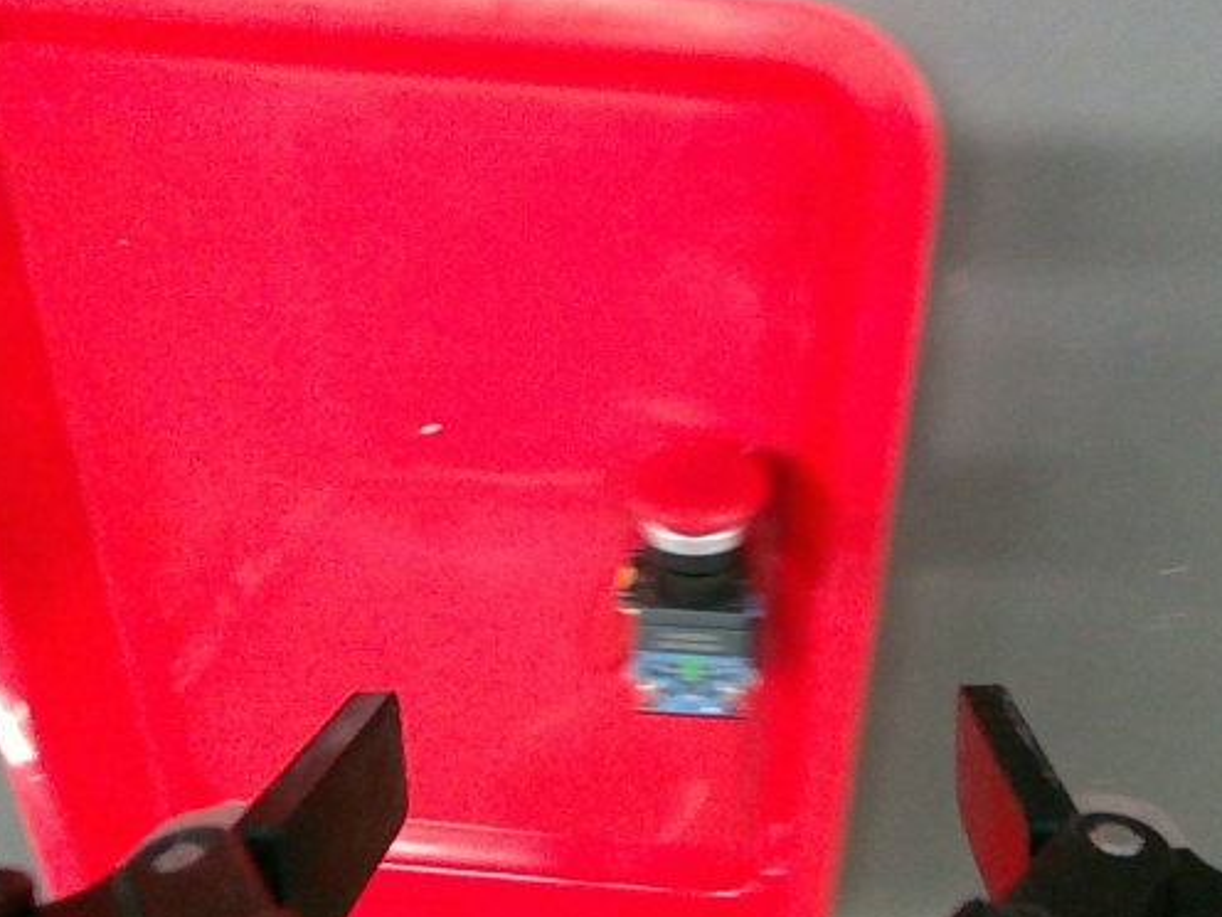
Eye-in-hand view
Prompt: Find the depth of the red tray.
(a) 25.7 cm
(b) 41.4 cm
(c) 16.0 cm
Response: (a)

Prompt: What's the camera's distance to the red-capped button?
(a) 26.1 cm
(b) 16.6 cm
Response: (a)

Prompt: open gripper how much for the red-capped button?
(a) 3.9 cm
(b) 7.5 cm
(c) 2.0 cm
(d) 14.7 cm
Response: (a)

